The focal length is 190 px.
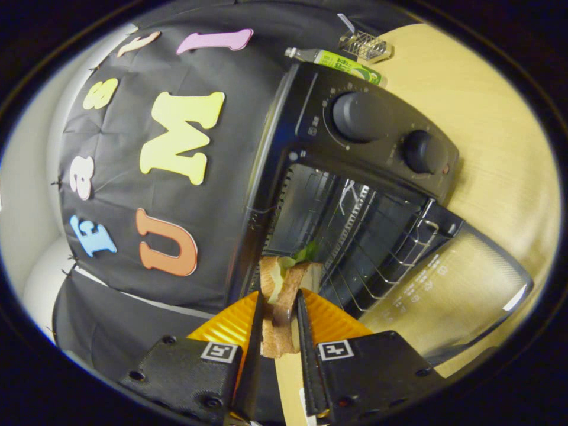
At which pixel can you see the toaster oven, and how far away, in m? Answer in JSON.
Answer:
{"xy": [357, 178], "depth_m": 0.123}

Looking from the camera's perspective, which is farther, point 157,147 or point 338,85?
point 157,147

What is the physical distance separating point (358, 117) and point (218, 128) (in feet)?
1.82

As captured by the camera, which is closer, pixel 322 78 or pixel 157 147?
pixel 322 78

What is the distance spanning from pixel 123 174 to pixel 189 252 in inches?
18.43

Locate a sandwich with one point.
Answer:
(284, 295)

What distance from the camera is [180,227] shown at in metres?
0.61

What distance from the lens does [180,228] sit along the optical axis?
2.007 feet

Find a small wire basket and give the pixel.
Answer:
(364, 44)

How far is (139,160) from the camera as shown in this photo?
0.54 metres

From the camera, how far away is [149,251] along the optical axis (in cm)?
63.1

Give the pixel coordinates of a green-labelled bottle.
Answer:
(345, 61)

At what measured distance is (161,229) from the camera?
1.998 ft

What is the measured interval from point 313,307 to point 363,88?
0.17 metres

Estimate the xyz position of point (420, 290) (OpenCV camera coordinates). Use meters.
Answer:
(0.152, 0.098, 0.152)

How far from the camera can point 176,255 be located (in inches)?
25.22

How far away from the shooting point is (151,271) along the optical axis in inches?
25.88

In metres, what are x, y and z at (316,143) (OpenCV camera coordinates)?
(0.019, -0.046, 0.103)

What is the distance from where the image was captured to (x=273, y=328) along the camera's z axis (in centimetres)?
10.9

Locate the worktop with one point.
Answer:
(494, 136)

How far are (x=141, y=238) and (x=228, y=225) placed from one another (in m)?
0.41

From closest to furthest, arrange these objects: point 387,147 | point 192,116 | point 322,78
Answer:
point 322,78, point 387,147, point 192,116
